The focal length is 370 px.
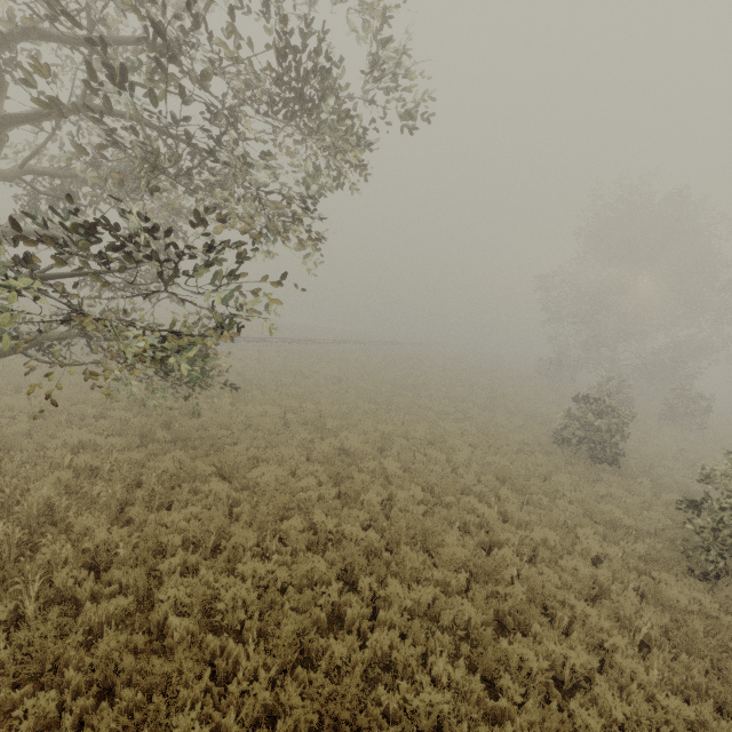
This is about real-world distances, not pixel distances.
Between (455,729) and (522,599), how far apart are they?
293 centimetres

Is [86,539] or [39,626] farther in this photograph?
[86,539]

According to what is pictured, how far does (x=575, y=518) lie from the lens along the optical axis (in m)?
9.82

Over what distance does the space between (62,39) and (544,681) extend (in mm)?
12569

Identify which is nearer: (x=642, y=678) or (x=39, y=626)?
(x=39, y=626)

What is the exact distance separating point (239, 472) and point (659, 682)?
887 cm

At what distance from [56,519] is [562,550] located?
1099 cm

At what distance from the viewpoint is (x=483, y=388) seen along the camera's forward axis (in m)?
27.7

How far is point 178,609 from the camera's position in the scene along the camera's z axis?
558 centimetres

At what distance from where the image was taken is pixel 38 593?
522cm

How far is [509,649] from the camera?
17.5ft

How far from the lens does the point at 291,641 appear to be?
4895 mm

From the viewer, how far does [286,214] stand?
643 centimetres

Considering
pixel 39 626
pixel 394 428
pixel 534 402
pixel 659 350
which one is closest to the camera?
pixel 39 626

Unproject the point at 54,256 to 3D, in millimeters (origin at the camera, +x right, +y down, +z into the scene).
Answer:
(-3819, -1338, 4484)

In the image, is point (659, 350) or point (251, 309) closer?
point (251, 309)

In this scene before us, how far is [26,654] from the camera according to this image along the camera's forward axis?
15.6ft

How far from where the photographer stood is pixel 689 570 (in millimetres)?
8664

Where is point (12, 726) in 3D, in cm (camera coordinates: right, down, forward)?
(-389, 397, 402)

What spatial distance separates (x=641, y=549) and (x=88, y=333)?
14.1m

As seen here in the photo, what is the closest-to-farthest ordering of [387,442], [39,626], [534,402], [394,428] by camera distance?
1. [39,626]
2. [387,442]
3. [394,428]
4. [534,402]

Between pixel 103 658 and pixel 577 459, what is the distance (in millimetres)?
15611
